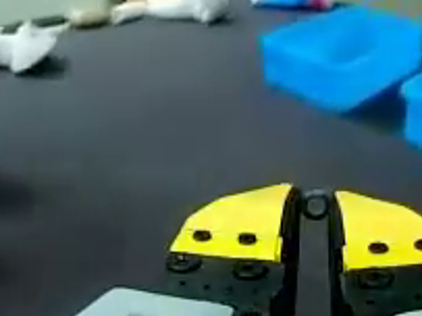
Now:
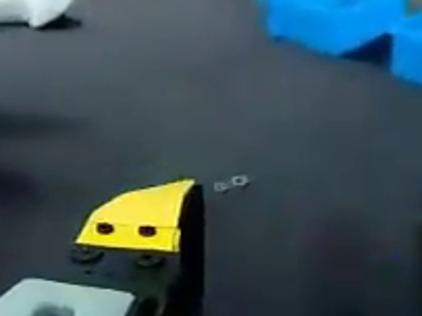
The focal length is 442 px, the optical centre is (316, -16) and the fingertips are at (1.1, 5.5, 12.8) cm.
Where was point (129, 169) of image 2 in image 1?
[108, 241]
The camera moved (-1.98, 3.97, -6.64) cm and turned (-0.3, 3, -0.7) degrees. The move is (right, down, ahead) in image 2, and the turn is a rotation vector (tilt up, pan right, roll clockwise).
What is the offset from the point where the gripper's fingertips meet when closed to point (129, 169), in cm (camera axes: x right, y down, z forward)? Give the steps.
In image 1: (108, 241)
Lens distortion: too large to triangulate
Estimated depth ≈ 24.9 cm
Right of the camera ≈ -12.1 cm
Down from the camera ≈ 12.0 cm
From the fingertips = (right, down, depth) - fingertips = (-12.1, 12.0, 24.9) - (1.1, 5.5, 12.8) = (-13.2, 6.5, 12.1) cm
Would the fingertips close on that exact spot? no
